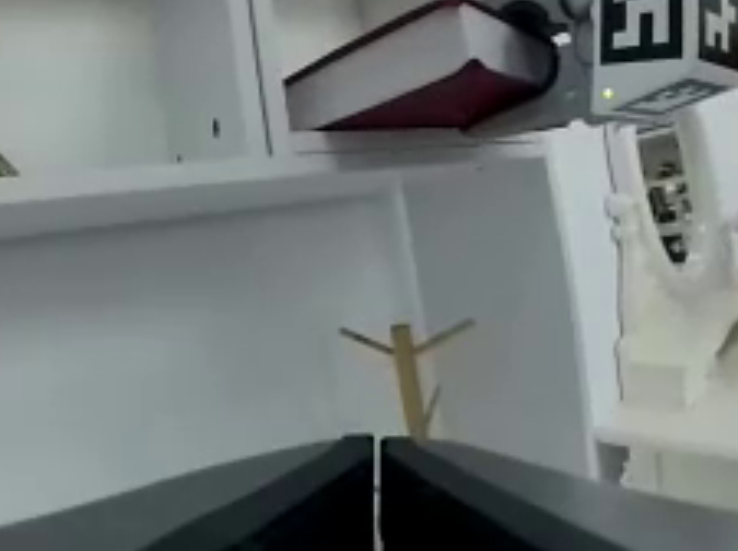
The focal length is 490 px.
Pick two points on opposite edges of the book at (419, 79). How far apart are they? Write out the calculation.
Real span ≈ 15.0 cm
Opposite edges: (317, 130), (520, 29)
Span in the image = √((520 − 317)² + (130 − 29)²) = 227 px
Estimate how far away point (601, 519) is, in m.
0.07
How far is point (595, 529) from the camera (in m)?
0.07
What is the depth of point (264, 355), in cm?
53.2
